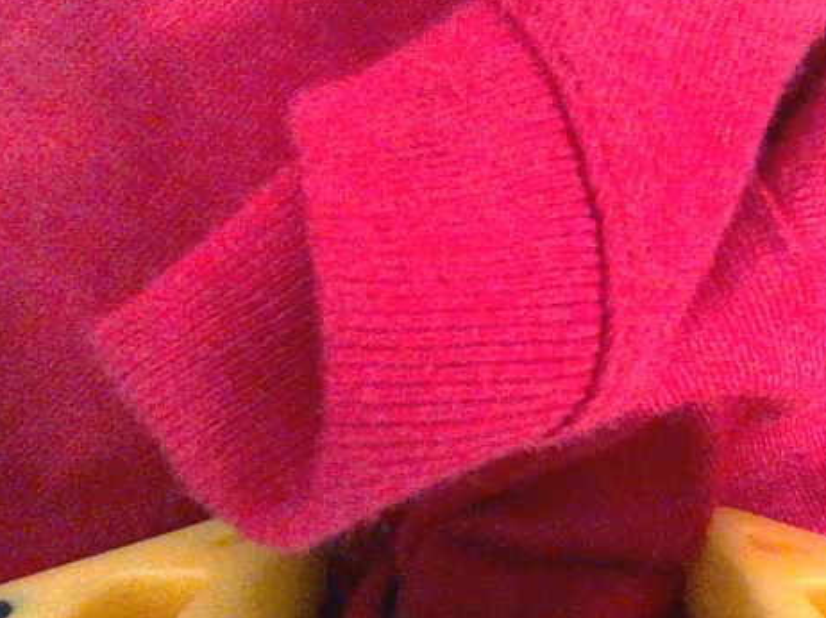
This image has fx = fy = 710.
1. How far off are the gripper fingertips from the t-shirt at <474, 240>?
roughly 5.3 cm
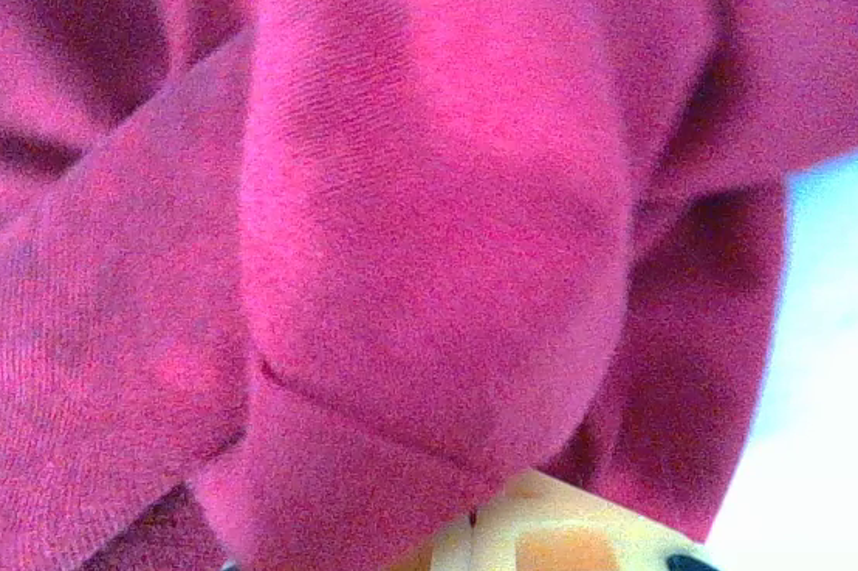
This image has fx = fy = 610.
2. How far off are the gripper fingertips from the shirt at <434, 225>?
roughly 4.6 cm
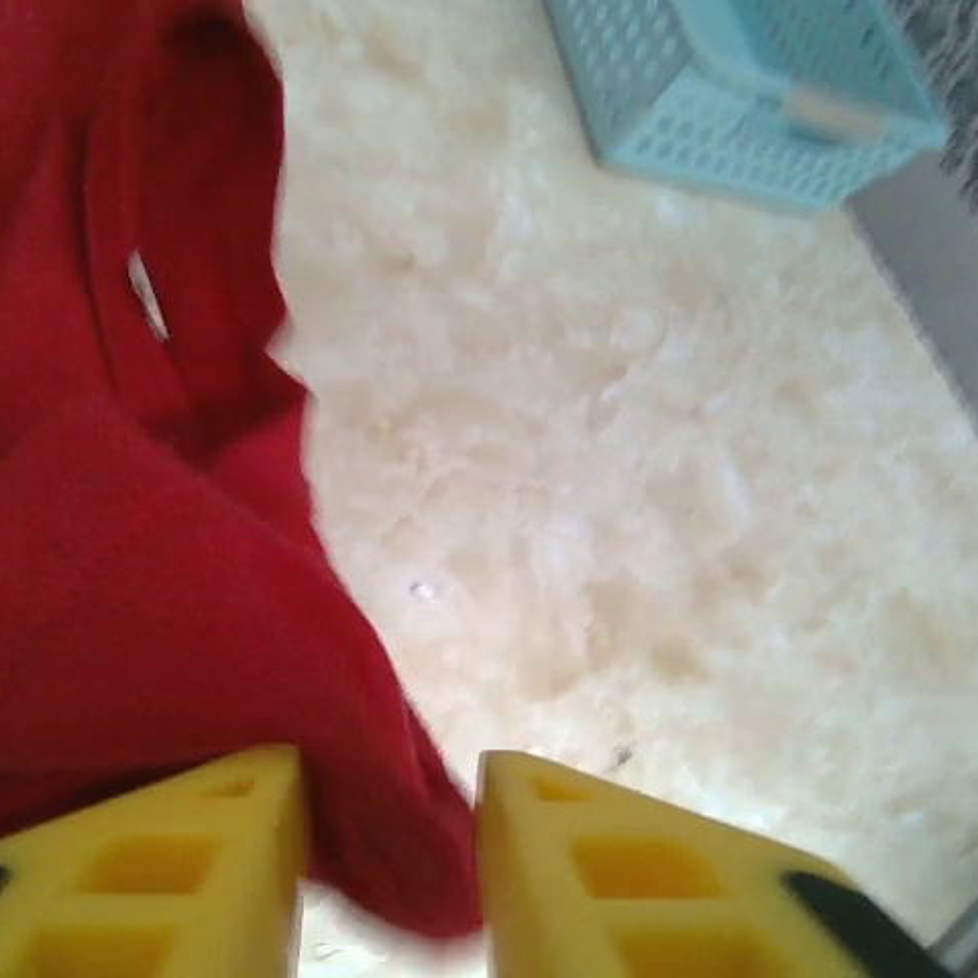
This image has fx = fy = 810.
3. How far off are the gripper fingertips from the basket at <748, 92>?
roughly 42.6 cm
